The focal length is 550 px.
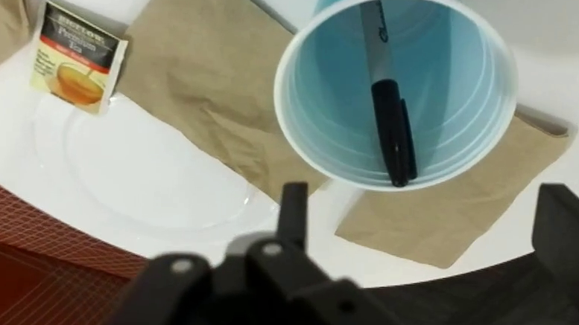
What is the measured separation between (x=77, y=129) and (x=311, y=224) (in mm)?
187

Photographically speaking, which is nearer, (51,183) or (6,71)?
(6,71)

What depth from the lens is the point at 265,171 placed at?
0.384m

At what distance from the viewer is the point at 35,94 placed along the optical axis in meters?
0.376

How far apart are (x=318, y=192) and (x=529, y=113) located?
0.160 metres

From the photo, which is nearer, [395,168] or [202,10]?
[395,168]

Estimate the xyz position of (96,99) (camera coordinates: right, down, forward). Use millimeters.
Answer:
(-124, -41, 358)

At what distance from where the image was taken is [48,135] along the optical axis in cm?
39.7

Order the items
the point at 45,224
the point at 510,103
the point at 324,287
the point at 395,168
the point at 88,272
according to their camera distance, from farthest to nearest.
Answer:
the point at 88,272, the point at 45,224, the point at 395,168, the point at 510,103, the point at 324,287

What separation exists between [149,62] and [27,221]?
2.143 feet

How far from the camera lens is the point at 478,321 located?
5.925ft

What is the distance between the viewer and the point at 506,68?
0.199 meters

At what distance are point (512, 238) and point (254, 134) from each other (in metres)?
0.228

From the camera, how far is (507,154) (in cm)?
36.7

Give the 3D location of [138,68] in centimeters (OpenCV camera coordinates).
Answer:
(-9.4, -5.9, 34.8)

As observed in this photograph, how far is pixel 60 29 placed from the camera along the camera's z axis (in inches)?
13.10

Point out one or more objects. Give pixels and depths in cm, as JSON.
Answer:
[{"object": "tea packet", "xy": [77, 56], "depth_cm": 34.1}, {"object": "marker", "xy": [390, 119], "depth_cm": 24.6}]

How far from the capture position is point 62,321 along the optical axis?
0.895m
